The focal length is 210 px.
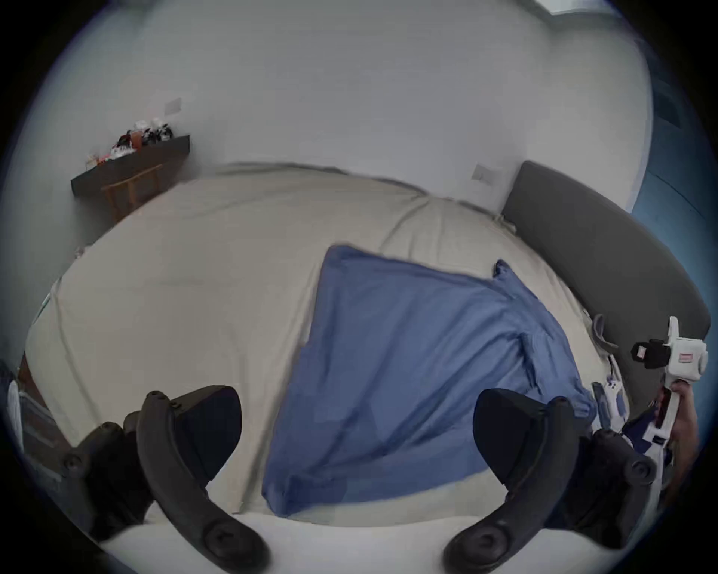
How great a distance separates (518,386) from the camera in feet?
0.967

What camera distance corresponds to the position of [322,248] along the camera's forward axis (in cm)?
49.2

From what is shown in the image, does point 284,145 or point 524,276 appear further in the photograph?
point 284,145

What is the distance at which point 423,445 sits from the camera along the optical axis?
213 mm

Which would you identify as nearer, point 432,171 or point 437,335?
point 437,335

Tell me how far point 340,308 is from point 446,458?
284 millimetres

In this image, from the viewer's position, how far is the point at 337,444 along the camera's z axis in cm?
20.2

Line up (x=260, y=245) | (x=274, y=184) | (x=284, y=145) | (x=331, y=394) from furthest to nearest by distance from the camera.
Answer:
(x=284, y=145) > (x=274, y=184) > (x=260, y=245) > (x=331, y=394)

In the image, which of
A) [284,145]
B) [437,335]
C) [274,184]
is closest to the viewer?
[437,335]

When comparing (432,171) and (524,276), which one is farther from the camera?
(432,171)

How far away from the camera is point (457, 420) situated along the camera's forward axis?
0.243 metres

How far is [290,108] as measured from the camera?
0.891 meters

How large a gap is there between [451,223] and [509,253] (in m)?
0.299

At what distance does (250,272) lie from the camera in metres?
0.384

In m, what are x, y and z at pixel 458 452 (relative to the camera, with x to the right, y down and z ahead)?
(0.131, 0.219, 0.206)

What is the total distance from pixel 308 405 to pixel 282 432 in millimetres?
47

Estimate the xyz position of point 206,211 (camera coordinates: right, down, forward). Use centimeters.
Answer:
(-49.2, -24.6, 54.1)

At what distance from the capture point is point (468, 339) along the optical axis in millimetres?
362

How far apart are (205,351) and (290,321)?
141mm

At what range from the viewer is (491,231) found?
38.02 inches

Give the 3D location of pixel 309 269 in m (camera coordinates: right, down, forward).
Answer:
(-0.102, -0.038, 0.427)

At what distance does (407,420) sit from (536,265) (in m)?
1.008

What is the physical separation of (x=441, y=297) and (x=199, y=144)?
1671 mm
